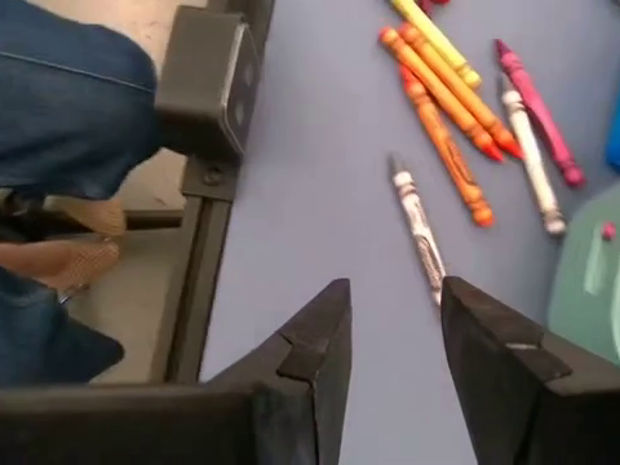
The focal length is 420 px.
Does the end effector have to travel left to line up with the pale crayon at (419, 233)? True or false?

false

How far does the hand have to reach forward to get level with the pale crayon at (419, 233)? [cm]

roughly 9.3 centimeters

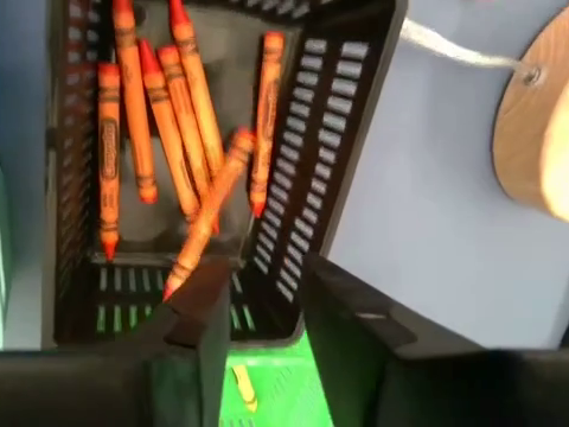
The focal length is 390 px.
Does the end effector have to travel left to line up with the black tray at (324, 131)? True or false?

false

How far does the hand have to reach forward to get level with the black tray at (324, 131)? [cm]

roughly 6.9 centimeters

